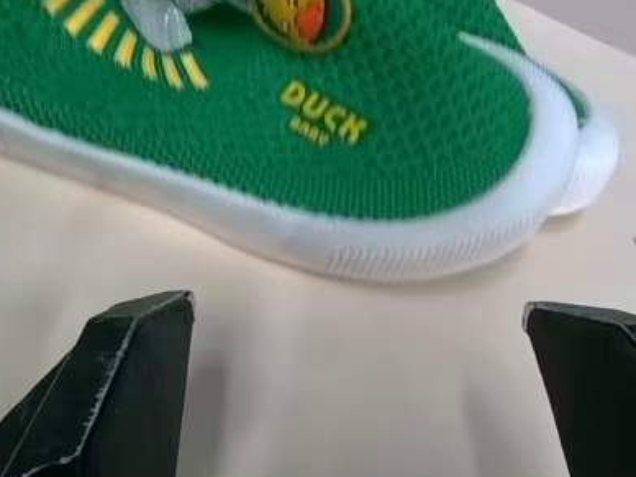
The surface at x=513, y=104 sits 157 mm from the camera.
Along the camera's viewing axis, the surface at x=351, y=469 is 123 mm out.
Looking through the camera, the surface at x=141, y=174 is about 147 mm away.
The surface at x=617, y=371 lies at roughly 78 mm from the camera.
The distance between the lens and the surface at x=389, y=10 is 144 mm.
